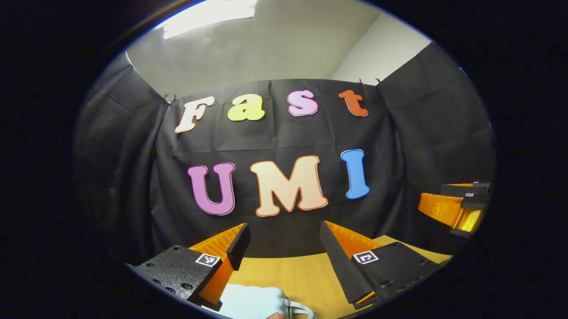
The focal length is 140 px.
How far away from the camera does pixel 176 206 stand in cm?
56.3

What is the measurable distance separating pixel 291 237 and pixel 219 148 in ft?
2.009

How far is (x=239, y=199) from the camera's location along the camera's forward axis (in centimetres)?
61.2

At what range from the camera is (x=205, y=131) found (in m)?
0.623

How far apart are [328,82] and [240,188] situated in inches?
33.93

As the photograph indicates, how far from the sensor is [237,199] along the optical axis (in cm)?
61.1

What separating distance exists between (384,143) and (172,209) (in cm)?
132.5

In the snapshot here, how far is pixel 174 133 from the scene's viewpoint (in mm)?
597

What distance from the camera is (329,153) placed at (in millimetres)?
677

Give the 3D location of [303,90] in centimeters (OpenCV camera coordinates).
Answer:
(11.3, -45.9, 69.9)

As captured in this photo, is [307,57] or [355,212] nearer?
[355,212]

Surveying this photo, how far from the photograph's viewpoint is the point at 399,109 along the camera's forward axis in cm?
66.5

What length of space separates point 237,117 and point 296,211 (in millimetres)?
598

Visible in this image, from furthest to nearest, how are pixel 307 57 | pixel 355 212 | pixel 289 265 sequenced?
1. pixel 307 57
2. pixel 355 212
3. pixel 289 265

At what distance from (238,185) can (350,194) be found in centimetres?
55.8

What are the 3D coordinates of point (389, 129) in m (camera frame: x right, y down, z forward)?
(0.710, -0.247, 0.733)

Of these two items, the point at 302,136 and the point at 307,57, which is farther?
the point at 307,57

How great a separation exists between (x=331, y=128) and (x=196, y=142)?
2.293ft

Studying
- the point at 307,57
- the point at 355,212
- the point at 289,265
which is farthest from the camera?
the point at 307,57

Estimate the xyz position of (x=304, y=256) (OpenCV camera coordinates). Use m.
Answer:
(0.114, 0.596, 0.619)

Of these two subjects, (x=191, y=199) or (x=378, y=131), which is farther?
(x=378, y=131)

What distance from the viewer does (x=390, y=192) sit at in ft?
2.202

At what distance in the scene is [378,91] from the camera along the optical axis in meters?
0.798
